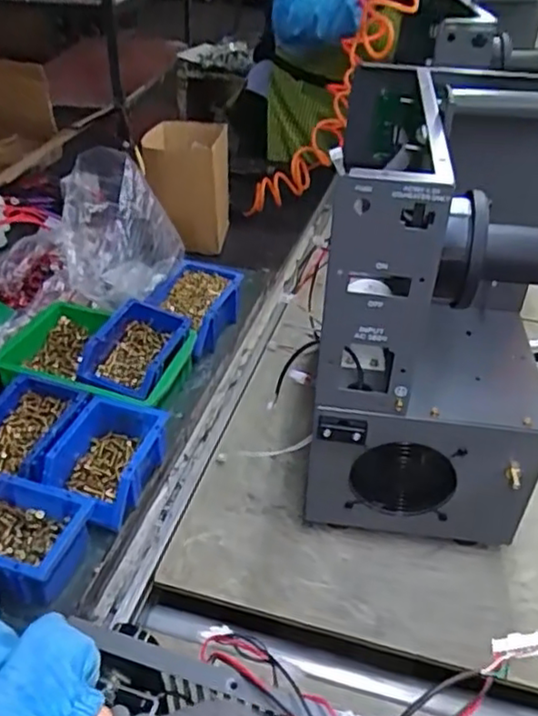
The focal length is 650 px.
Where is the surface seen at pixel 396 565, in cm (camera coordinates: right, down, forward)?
(15.0, 24.5, 76.1)

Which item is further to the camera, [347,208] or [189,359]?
[189,359]

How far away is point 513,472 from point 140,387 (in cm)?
46.1

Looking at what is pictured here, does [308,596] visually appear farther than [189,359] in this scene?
No

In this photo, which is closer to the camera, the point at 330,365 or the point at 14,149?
the point at 330,365

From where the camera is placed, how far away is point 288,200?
1.392 meters

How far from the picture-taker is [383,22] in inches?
48.25

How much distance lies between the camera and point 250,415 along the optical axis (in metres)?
0.954

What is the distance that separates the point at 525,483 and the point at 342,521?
208 mm

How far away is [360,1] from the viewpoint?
125.7 cm

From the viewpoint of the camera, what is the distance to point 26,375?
0.855m

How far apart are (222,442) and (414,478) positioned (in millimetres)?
294

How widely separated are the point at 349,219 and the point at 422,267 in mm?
74

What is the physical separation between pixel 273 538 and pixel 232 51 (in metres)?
2.126

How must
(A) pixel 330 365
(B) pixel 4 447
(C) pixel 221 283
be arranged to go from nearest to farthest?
(A) pixel 330 365
(B) pixel 4 447
(C) pixel 221 283

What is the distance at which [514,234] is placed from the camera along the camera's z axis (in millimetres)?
582

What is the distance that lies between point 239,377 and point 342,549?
0.355m

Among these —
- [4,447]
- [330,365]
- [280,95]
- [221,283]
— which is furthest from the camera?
[280,95]

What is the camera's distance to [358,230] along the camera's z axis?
54.9cm

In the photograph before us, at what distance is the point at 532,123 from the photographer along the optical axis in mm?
673

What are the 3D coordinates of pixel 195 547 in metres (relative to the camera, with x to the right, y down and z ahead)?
(-0.087, 0.226, 0.770)

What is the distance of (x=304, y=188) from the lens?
1402 mm

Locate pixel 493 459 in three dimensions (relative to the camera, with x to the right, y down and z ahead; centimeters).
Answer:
(23.2, 10.5, 67.0)
